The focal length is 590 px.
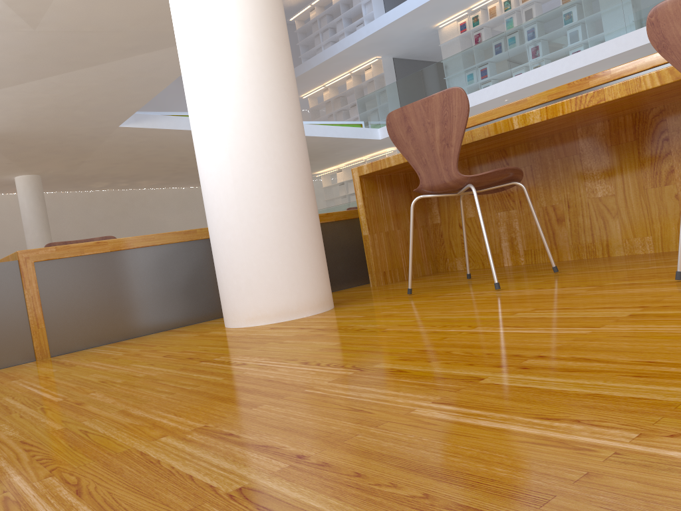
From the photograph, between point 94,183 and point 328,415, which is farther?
point 94,183

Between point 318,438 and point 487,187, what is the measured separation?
1.73 metres

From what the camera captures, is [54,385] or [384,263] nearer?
[54,385]

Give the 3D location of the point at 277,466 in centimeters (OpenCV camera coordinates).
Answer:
(-7, 24, 68)

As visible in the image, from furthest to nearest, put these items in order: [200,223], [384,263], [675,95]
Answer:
1. [200,223]
2. [384,263]
3. [675,95]

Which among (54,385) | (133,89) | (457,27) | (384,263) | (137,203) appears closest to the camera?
(54,385)

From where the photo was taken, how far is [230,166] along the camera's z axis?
2089 millimetres

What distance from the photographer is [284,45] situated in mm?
2204

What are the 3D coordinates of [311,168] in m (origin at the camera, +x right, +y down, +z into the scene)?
(-0.69, -2.09, 14.09)

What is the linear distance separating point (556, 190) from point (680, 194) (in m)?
0.51

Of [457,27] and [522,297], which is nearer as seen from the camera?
[522,297]

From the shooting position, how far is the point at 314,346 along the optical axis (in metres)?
1.46

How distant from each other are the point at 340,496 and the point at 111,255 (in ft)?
6.72

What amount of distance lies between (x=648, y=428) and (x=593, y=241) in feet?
6.73

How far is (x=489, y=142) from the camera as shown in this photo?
7.99 feet

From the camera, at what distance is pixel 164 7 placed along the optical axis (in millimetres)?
5507

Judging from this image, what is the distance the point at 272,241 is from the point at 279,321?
282mm

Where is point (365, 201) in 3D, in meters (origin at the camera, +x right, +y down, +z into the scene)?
(0.12, -0.27, 2.92)

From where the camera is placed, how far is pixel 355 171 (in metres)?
2.92

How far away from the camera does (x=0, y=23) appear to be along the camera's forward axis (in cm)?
503

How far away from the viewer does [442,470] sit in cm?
59

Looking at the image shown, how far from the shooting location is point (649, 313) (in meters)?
1.18

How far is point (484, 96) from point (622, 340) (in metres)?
9.28
